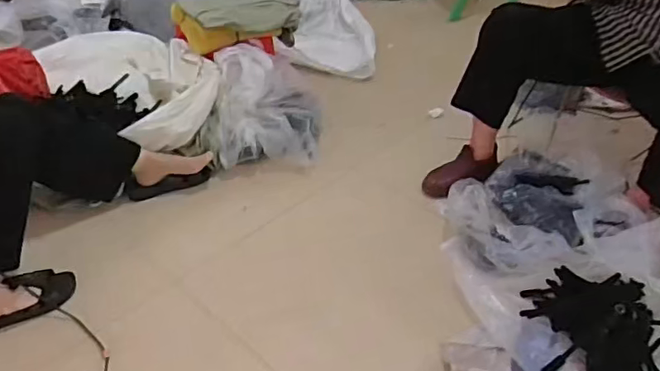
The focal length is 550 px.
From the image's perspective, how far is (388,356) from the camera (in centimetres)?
105.1

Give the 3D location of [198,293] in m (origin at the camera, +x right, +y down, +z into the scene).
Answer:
(-0.285, 0.234, 1.184)

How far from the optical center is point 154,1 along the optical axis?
2.057 metres

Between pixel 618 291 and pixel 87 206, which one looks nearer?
pixel 618 291

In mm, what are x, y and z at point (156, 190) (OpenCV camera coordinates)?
(-441, 12, 1392)

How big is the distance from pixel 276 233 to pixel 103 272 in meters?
0.398

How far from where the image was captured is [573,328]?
1.063 meters

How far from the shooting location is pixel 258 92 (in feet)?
4.921

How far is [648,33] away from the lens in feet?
3.963

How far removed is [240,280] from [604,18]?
1036mm

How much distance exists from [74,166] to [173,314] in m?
0.458

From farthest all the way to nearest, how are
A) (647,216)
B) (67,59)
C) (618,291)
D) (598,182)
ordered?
(67,59) → (598,182) → (647,216) → (618,291)

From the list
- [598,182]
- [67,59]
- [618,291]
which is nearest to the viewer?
[618,291]

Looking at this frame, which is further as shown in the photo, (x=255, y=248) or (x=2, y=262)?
(x=255, y=248)

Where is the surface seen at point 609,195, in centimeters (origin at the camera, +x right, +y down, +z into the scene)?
(66.6, 2.5, 130.6)

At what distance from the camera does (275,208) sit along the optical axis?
4.603ft

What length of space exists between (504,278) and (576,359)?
0.706 ft

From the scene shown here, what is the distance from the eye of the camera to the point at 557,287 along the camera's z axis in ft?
3.799

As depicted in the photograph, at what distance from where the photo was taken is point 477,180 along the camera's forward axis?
1.380 metres

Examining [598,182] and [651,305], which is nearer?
[651,305]

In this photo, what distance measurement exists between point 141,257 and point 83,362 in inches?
11.73

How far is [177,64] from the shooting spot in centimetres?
154.6

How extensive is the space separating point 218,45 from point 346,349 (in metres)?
0.941
